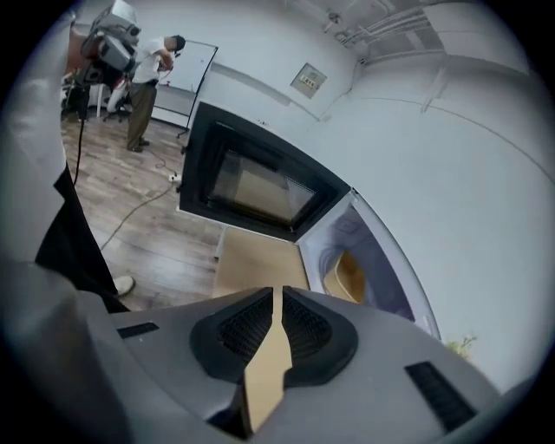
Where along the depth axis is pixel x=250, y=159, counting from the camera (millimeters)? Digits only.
223
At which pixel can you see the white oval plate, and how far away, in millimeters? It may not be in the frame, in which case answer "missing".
missing
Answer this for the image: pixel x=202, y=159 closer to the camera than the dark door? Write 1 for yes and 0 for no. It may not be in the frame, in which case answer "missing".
1
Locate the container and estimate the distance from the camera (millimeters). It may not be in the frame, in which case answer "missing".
x=347, y=276, 371 mm
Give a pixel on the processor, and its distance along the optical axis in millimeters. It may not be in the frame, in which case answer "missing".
missing
